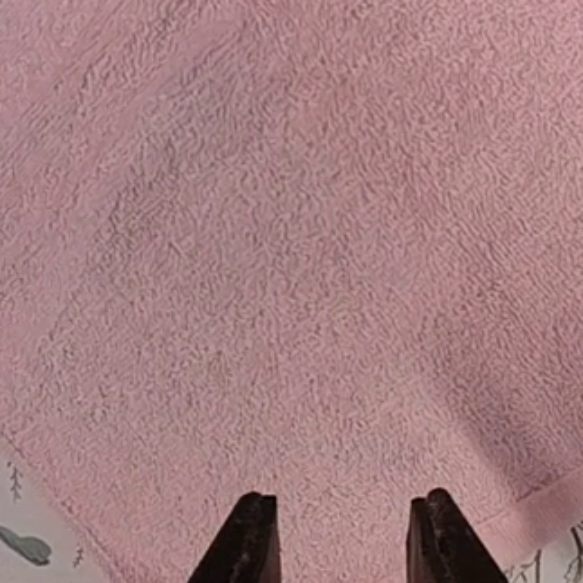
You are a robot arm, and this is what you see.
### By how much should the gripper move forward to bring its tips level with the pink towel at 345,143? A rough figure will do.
3in

